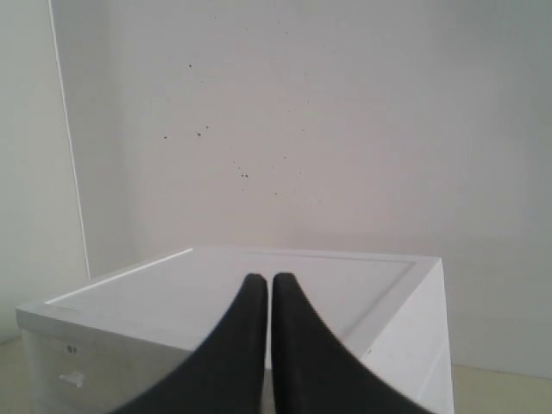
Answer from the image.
Q1. The point at (x=481, y=310) is how far from the camera? A rough figure will do.
A1. 0.61 meters

Q2. hey which is further back, the point at (x=40, y=367) or the point at (x=311, y=56)
A2. the point at (x=311, y=56)

Q3. Please determine how far apart the point at (x=481, y=310) and the point at (x=390, y=301) are. A rough figure will do.
A3. 0.36 meters

